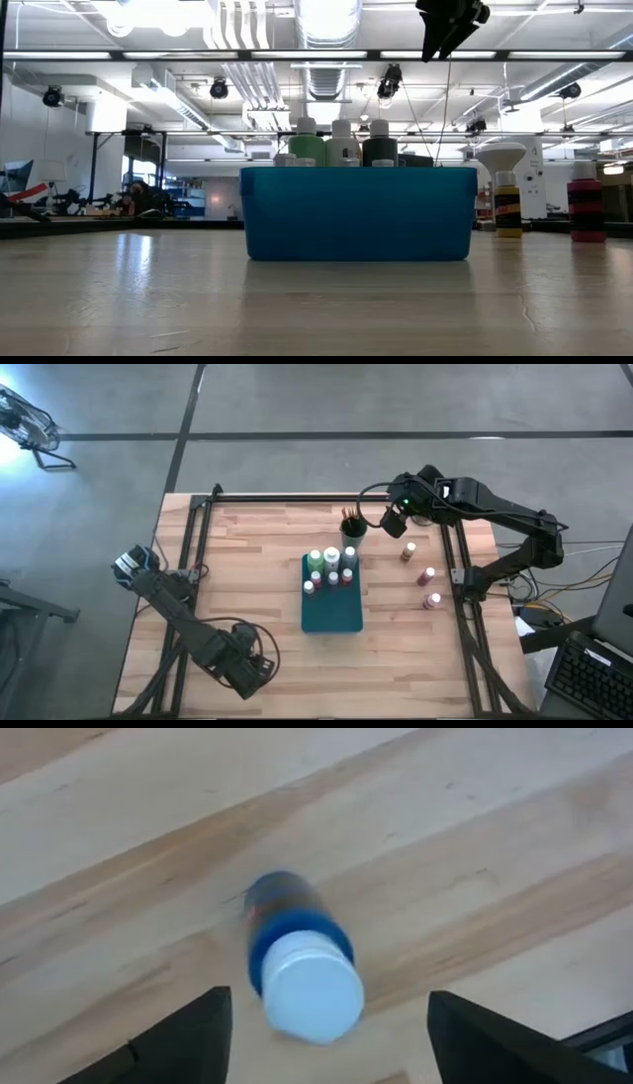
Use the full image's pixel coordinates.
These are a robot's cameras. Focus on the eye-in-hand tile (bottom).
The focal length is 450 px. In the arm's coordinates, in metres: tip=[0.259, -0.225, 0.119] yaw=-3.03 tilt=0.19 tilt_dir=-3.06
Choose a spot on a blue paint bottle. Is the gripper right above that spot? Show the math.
Blue paint bottle: at (290, 938)
Going straight down, the gripper lands at: (323, 989)
Gap right in the picture ≈ -0.005 m
Gap up in the picture ≈ 0.008 m
Picture right, in the arm's axes = (cos(yaw), sin(yaw)) = (cos(-3.03), sin(-3.03)) = (-0.994, -0.111)
Picture up, in the arm's axes = (-sin(yaw), cos(yaw)) = (0.111, -0.994)
Move = gap right × picture right + gap up × picture up = -0.005 × (-0.994, -0.111) + 0.008 × (0.111, -0.994) = (0.006, -0.007) m
Target = tip + move = (0.259, -0.225) + (0.006, -0.007) = (0.265, -0.232) m
Length of the move = √(0.006² + (-0.007)²) = 0.009 m
Lined up (within 0.02 m)? 0.009 < 0.02, so yes
